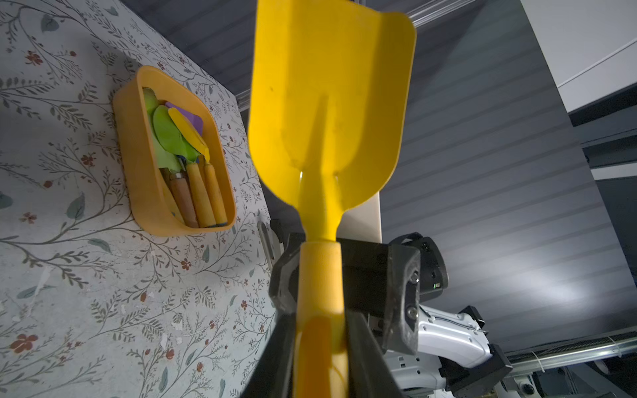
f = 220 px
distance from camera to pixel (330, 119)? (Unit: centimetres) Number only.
11.3
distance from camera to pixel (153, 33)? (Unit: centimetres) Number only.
45.0
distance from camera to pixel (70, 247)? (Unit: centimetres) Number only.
22.7
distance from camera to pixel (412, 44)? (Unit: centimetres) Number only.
10.8
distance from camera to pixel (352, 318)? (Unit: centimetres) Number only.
8.7
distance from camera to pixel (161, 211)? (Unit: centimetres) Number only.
27.7
